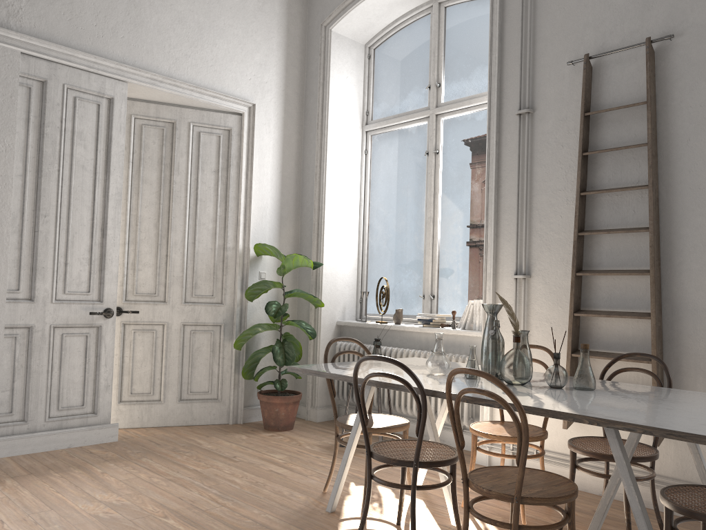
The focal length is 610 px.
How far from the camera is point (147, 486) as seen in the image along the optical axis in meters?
3.66

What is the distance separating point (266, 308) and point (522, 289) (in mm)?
2133

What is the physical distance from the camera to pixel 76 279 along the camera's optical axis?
15.1 ft

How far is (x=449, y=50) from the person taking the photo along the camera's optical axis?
5.48 m

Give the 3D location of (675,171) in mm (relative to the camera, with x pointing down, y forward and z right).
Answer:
(-580, 3592, 1894)

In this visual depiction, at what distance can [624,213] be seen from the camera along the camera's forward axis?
379cm

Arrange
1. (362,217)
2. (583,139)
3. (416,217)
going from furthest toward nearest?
(362,217)
(416,217)
(583,139)

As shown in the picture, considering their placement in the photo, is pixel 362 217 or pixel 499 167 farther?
pixel 362 217

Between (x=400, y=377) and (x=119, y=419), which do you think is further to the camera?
(x=119, y=419)

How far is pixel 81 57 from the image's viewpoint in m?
4.57

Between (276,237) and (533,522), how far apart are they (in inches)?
138

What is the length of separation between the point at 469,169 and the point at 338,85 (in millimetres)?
1617

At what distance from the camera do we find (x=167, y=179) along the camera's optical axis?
5369mm

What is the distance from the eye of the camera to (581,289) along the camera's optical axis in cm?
396

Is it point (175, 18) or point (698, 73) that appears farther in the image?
point (175, 18)

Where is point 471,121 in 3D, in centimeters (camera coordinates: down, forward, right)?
(-128, 527, 102)

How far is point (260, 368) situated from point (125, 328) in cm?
127

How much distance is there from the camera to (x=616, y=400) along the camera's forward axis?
2.56 meters

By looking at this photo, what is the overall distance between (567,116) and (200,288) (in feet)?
10.9

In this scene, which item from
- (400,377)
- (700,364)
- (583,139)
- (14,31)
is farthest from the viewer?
(14,31)

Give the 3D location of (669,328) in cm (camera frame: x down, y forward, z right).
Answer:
(34, 357, 185)

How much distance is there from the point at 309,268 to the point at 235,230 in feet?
2.68

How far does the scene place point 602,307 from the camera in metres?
3.86
